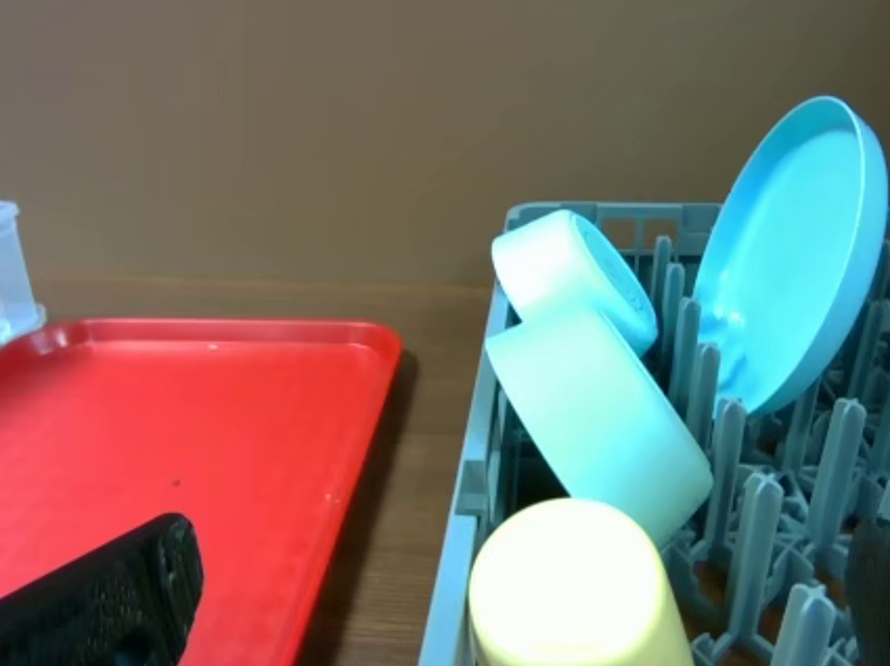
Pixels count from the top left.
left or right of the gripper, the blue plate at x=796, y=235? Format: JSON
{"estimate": "right"}
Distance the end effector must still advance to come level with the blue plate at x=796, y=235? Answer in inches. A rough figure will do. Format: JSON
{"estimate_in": 13}
